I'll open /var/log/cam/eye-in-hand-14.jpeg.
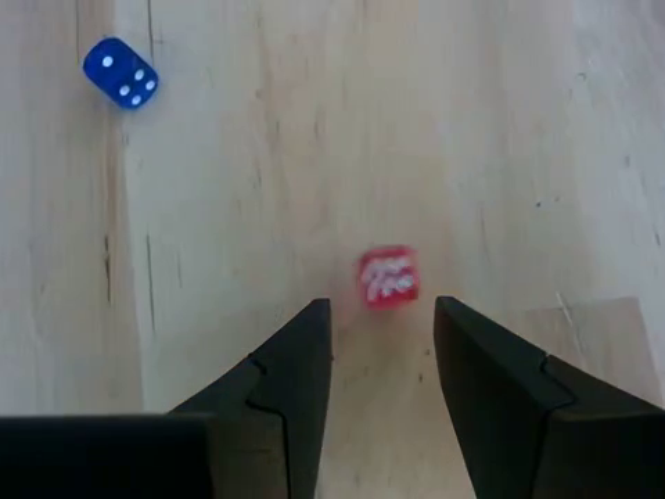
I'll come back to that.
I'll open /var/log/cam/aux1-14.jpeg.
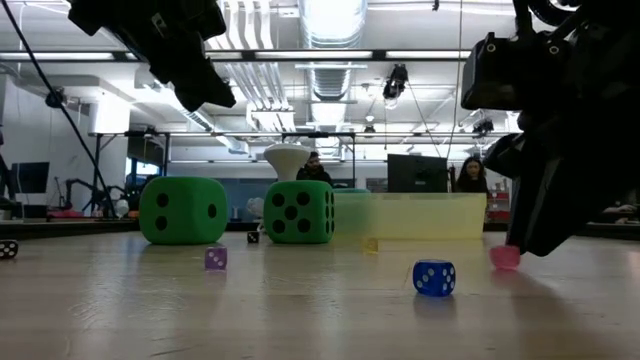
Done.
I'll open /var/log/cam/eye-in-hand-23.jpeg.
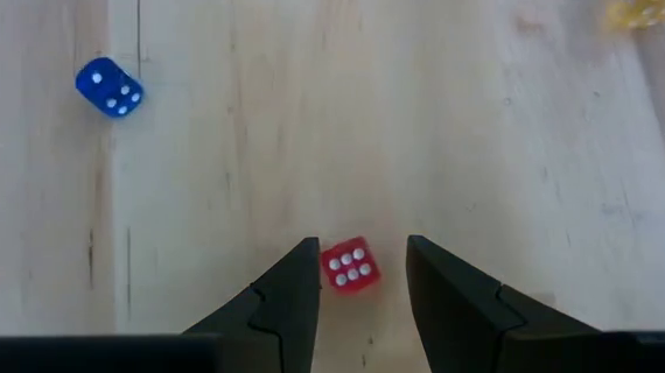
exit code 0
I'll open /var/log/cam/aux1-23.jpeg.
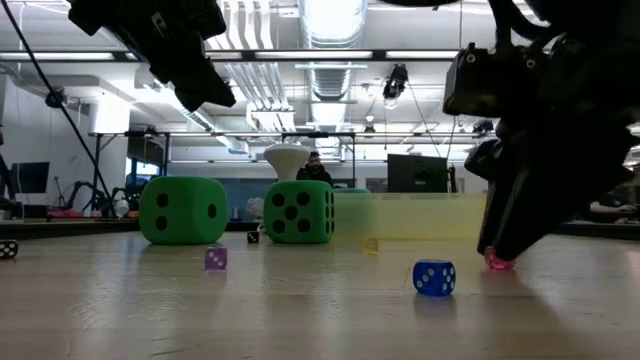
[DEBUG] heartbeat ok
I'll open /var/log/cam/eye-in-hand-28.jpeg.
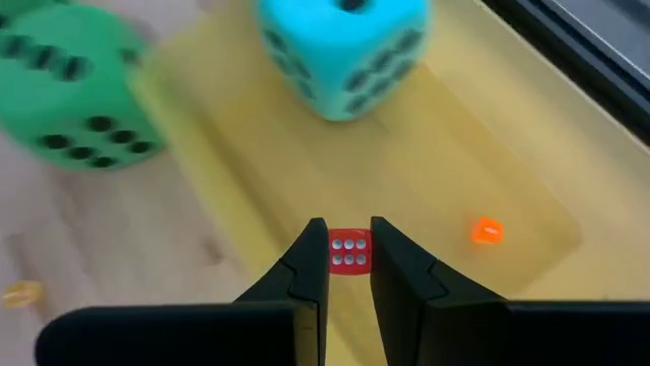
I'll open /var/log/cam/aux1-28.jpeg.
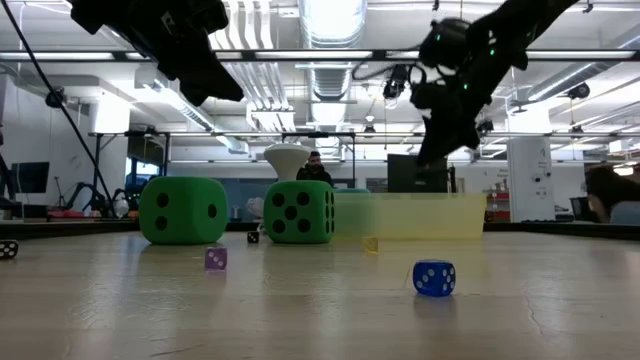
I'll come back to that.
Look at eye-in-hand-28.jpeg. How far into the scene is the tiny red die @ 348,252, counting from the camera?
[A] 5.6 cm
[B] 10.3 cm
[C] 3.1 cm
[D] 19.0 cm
B
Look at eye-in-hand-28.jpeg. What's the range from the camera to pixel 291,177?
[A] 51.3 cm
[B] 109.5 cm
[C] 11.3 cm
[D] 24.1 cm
D
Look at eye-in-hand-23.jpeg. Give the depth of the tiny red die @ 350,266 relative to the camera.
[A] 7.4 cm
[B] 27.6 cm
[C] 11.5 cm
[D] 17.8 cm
C
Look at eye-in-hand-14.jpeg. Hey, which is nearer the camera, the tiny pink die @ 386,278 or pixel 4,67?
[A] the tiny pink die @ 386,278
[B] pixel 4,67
A
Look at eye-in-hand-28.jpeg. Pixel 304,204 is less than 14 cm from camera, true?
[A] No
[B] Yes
A
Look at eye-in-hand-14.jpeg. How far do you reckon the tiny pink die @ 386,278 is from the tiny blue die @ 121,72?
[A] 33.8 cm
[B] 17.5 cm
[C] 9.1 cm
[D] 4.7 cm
C
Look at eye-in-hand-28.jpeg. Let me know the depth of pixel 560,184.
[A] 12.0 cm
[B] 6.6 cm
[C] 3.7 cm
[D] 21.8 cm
D
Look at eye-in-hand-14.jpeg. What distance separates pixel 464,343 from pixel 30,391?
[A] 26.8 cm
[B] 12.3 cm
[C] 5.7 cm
B
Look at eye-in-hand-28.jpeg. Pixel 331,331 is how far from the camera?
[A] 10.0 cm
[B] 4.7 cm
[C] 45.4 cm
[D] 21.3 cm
D
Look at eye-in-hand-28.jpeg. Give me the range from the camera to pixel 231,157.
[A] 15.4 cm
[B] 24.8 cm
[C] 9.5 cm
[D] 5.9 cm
B
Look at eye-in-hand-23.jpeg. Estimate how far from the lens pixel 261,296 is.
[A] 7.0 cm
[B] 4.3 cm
A
